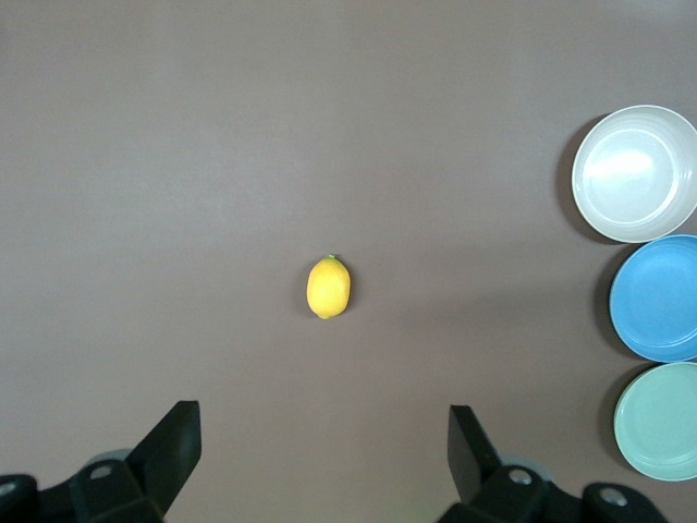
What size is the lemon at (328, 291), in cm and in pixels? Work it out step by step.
Physical size ≈ 9.0 cm
Edge pixels: (328, 255), (328, 317)
Size in pixels = 317 - 255 = 62 px
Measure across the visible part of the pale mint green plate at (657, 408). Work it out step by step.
Physical size ≈ 18.4 cm
Edge pixels: (655, 367), (655, 478)
Size in pixels = 478 - 367 = 111 px
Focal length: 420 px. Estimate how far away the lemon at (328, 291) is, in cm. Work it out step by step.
Distance = focal length · physical size / size in pixels = 420 · 9.0 / 62 = 61.0 cm
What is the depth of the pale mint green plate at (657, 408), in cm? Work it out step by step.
Distance = focal length · physical size / size in pixels = 420 · 18.4 / 111 = 69.6 cm
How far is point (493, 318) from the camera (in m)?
0.663
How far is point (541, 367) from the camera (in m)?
0.673
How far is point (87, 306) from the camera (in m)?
0.655
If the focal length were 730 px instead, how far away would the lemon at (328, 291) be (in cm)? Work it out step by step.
Distance = focal length · physical size / size in pixels = 730 · 9.0 / 62 = 106.0 cm
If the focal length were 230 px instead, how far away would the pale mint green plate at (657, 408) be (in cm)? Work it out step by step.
Distance = focal length · physical size / size in pixels = 230 · 18.4 / 111 = 38.1 cm
